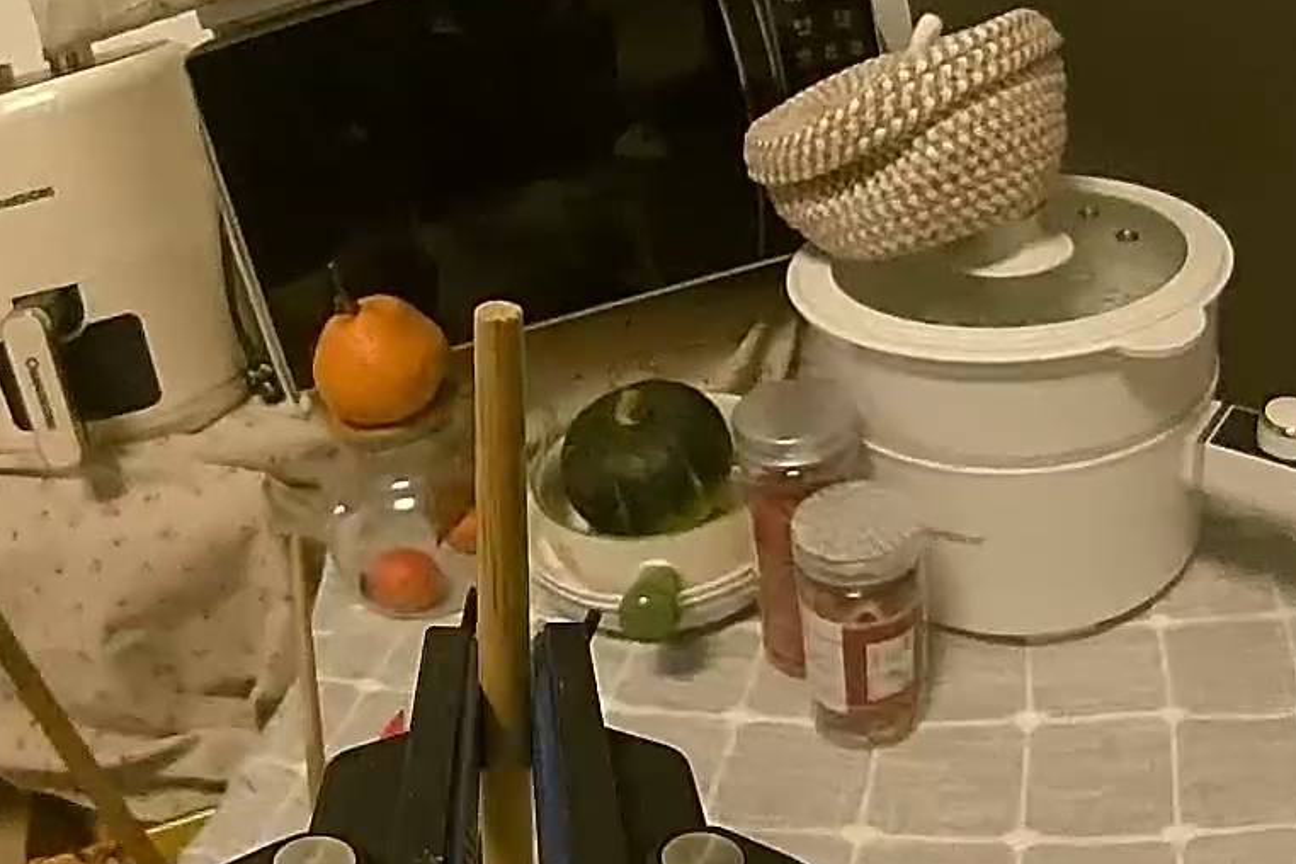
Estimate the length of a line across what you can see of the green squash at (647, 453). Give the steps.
Physical size ≈ 8.9 cm
Edge pixels: (647, 380), (647, 536)
Size in pixels = 536 - 380 = 156 px
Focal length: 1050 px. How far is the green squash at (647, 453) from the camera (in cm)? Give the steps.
Depth = focal length · physical size / size in pixels = 1050 · 8.9 / 156 = 59.9 cm
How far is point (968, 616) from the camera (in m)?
0.477
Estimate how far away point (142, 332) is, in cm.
72.5
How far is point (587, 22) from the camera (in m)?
0.616
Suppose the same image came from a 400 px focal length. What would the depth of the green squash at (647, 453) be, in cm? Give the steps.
Depth = focal length · physical size / size in pixels = 400 · 8.9 / 156 = 22.8 cm
